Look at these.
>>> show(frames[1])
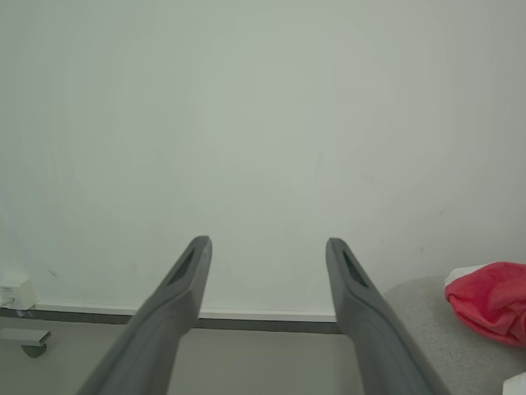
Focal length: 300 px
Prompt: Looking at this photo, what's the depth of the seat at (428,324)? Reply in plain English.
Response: The seat at (428,324) sits about 13.8 in away.

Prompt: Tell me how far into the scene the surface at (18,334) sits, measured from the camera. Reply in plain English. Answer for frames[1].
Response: Approximately 30.5 in.

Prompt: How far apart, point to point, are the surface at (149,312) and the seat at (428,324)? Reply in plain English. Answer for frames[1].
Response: Approximately 15.4 in.

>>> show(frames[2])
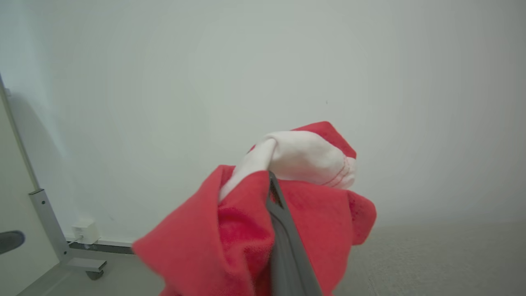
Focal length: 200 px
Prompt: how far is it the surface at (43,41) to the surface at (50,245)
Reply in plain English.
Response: Around 28.8 in, point to point.

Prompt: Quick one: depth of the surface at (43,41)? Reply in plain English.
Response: Depth: 25.3 in.

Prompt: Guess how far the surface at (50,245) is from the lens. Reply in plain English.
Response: Around 27.9 in.

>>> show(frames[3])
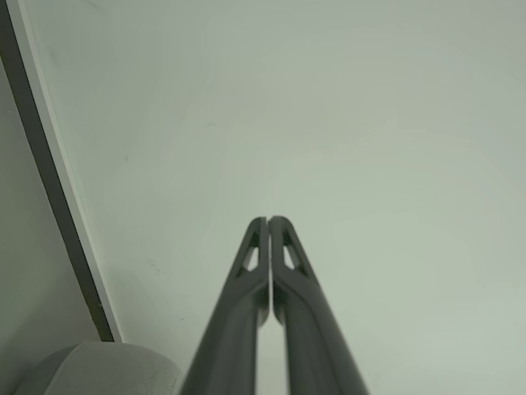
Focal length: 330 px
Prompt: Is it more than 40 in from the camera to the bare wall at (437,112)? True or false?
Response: false

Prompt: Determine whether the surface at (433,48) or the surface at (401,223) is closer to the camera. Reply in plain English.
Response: Closer: the surface at (433,48)

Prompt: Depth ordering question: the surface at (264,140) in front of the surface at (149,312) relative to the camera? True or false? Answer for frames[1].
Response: false

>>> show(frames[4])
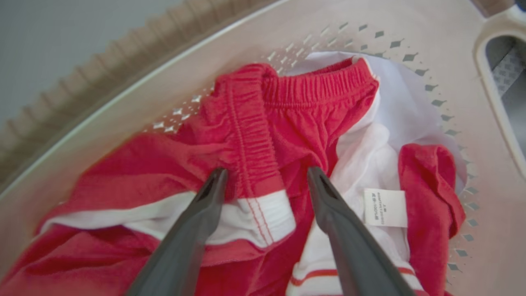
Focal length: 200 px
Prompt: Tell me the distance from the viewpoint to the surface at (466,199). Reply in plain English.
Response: Estimated at 5.6 in.

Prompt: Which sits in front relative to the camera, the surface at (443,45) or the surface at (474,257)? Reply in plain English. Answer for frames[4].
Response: That would be the surface at (443,45).

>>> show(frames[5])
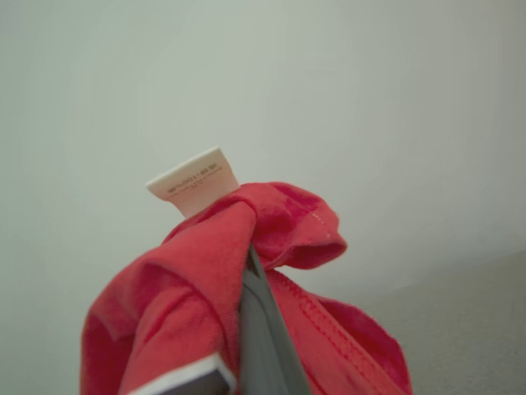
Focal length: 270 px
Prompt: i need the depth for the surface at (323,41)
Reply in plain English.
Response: 26.6 in or so.

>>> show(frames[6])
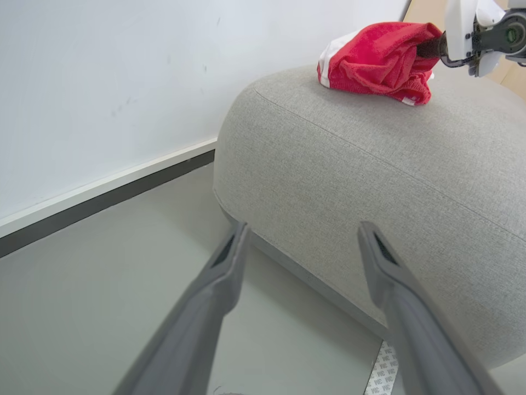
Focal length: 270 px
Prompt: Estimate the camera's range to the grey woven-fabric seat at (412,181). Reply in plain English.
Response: 12.0 in, roughly.

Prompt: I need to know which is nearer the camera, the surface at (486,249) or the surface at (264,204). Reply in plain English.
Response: The surface at (486,249) is nearer the lens.

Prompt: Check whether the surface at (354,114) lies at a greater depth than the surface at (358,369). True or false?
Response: false

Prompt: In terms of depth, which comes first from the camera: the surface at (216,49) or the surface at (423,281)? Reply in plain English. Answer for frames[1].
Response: That would be the surface at (423,281).

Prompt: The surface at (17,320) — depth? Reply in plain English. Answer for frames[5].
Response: I'd estimate 23.2 in.

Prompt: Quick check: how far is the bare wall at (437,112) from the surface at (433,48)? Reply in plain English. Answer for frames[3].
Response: My estimate is 4.6 in.

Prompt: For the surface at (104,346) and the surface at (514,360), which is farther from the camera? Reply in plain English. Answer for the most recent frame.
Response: It would be the surface at (514,360).

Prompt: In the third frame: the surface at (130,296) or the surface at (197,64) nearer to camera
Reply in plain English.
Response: The closer one is the surface at (197,64).

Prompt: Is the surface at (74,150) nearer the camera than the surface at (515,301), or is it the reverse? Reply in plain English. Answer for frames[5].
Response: That would be the surface at (515,301).

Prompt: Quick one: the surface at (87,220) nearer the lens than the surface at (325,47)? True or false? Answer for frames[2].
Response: false

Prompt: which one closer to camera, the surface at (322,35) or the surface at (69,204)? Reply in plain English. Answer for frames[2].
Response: Should be the surface at (322,35).

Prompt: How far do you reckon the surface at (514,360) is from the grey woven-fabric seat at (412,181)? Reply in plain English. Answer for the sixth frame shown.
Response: Estimated: 20.8 in.

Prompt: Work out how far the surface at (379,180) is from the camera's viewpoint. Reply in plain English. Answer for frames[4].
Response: Around 5.3 in.

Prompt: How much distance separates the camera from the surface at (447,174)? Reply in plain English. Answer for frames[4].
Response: About 5.4 in.

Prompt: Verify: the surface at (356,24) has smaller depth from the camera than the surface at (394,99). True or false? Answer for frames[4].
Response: true

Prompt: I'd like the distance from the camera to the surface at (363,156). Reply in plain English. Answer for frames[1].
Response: The camera is 24.5 in from the surface at (363,156).

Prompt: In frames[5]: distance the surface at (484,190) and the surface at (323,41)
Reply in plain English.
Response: 24.7 in or so.

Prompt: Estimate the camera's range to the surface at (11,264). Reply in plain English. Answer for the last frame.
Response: The depth is 18.7 in.

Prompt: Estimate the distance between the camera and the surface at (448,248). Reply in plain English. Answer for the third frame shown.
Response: The camera is 29.4 in from the surface at (448,248).

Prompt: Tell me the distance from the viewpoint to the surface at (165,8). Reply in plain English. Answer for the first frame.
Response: I'd estimate 23.6 in.

